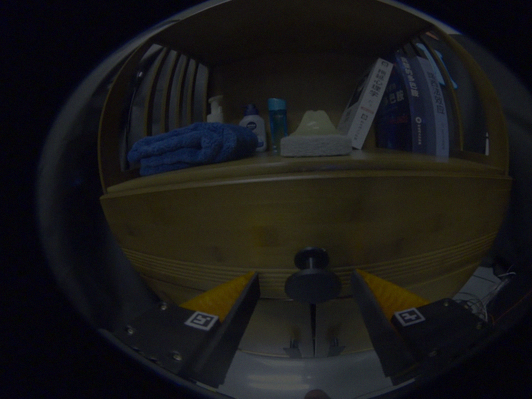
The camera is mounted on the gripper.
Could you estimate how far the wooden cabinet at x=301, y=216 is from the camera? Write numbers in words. Thirteen centimetres.
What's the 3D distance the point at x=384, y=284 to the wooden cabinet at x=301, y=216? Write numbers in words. Nine centimetres.
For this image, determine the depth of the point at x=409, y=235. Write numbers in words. Twelve centimetres.
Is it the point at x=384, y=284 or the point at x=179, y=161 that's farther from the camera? The point at x=179, y=161.
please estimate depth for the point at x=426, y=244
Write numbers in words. Twelve centimetres.
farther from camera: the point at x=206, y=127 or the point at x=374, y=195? The point at x=206, y=127.
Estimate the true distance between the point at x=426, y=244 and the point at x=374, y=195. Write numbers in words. Nine centimetres.
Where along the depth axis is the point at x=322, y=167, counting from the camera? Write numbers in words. Twelve centimetres.
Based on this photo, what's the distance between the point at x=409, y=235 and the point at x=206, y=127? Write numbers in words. Twenty-five centimetres.
